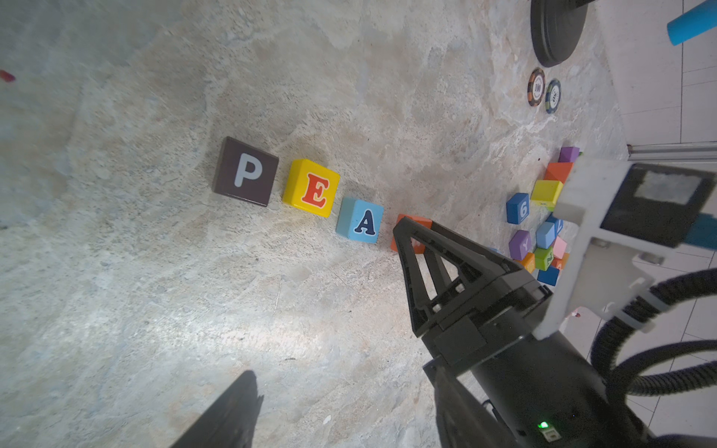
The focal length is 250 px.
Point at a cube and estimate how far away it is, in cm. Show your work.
Pixel: (359, 215)
Edges: (338, 215), (380, 224)
Apparent size = sqrt((380 - 338)**2 + (224 - 215)**2) = 43 px
Physical size ~ 3.3 cm
Distance from the camera = focal length * physical size / apparent size = 250 * 3.3 / 43 = 19.2 cm
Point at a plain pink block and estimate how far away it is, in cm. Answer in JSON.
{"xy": [558, 246], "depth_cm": 43.5}
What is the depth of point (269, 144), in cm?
15.6
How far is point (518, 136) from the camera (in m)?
0.32
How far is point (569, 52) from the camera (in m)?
0.31
